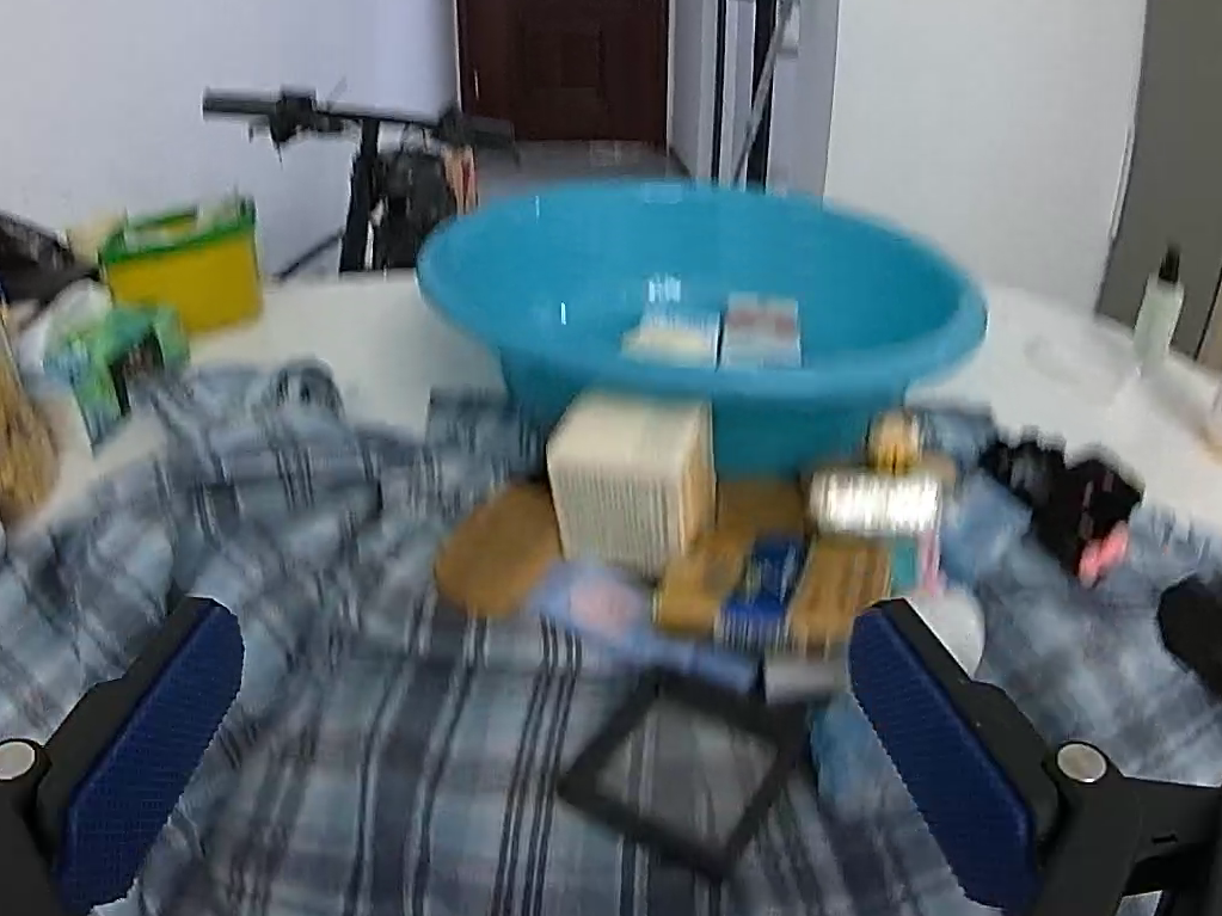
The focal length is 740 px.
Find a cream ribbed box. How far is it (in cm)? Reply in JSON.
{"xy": [628, 475], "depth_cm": 29.1}
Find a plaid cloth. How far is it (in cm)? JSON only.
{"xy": [429, 875], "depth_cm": 20.8}
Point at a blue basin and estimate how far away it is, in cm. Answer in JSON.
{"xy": [704, 314], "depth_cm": 55.8}
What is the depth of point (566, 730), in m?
0.263
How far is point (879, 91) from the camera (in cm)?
149.2
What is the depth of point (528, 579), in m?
0.318
